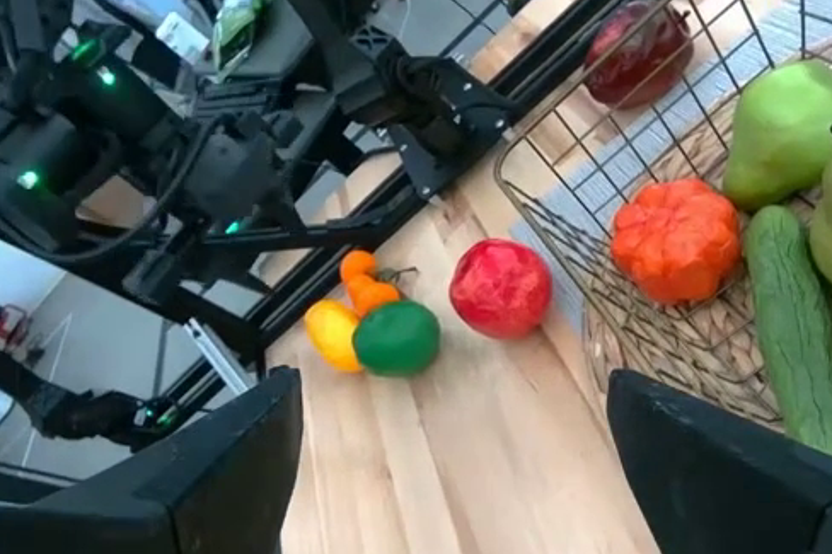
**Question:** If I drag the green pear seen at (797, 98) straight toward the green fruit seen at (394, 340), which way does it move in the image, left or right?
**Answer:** left

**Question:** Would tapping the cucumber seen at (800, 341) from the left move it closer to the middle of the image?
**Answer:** no

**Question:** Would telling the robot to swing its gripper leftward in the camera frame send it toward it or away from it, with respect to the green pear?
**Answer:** away from it

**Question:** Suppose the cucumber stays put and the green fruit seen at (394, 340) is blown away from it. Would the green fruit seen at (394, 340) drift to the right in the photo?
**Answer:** no

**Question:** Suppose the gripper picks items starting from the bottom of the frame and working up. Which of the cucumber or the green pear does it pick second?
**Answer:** the green pear

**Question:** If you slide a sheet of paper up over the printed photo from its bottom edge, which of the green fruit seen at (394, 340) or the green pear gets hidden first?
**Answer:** the green fruit

